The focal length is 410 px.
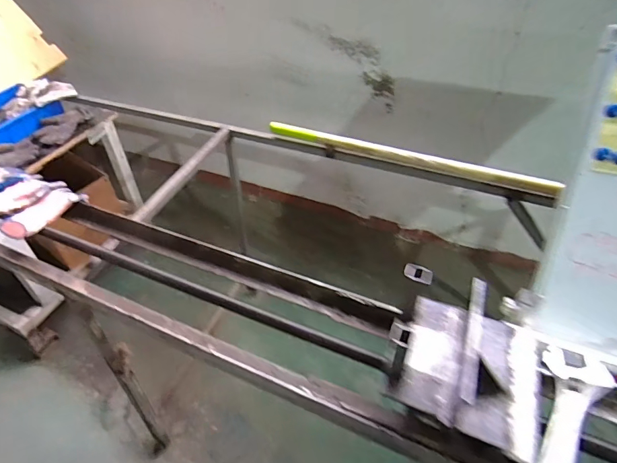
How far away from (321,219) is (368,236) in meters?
0.249

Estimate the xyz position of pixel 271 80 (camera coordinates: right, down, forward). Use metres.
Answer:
(-0.168, -0.676, 1.773)

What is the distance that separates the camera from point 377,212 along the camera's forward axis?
6.848 feet

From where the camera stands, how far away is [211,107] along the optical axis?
6.445 feet

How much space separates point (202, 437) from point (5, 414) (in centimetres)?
65.6

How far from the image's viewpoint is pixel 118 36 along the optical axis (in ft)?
6.166

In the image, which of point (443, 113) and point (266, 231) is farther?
point (266, 231)

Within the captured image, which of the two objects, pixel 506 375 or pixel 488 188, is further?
pixel 488 188

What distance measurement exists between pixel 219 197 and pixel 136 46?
2.806 ft

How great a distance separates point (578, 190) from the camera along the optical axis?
912mm

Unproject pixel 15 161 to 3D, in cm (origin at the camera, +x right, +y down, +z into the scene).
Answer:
(-93.1, -22.3, 121.1)

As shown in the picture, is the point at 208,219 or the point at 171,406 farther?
the point at 208,219

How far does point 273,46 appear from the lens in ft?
5.532

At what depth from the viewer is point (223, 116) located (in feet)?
6.455

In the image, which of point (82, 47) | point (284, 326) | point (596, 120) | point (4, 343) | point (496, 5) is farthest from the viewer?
point (82, 47)

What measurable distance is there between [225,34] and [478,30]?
103.6 cm

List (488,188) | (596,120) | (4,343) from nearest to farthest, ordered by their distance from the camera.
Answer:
(596,120) → (488,188) → (4,343)

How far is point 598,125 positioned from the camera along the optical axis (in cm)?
86.5

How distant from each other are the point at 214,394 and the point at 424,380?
1.125 m

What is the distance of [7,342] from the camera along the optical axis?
4.855ft

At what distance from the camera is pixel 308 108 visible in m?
1.749

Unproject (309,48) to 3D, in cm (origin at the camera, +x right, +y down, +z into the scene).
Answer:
(0.1, -74.7, 162.4)

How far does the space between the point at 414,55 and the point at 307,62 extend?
17.55 inches
